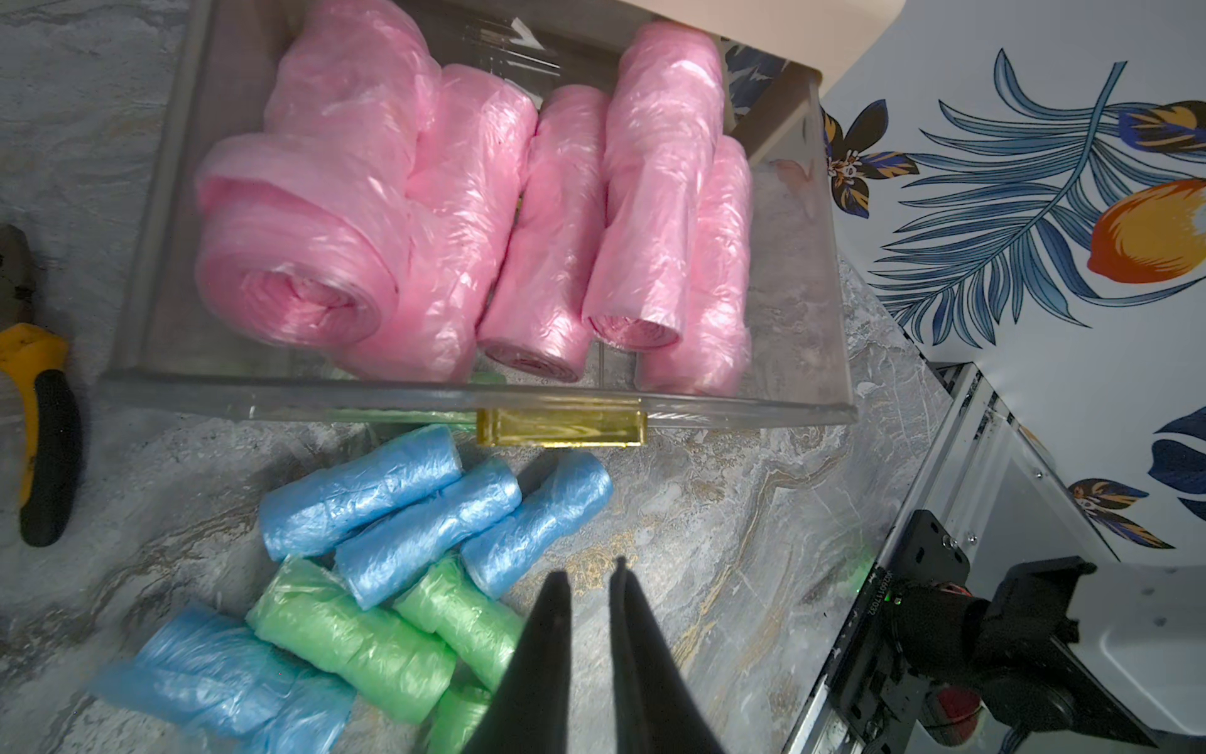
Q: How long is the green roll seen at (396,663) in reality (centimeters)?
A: Around 10.4 centimeters.
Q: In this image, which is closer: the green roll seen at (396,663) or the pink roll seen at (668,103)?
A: The pink roll.
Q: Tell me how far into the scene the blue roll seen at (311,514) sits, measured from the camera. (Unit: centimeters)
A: Around 22.5 centimeters.
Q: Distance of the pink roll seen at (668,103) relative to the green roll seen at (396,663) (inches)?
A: Around 10.9 inches.
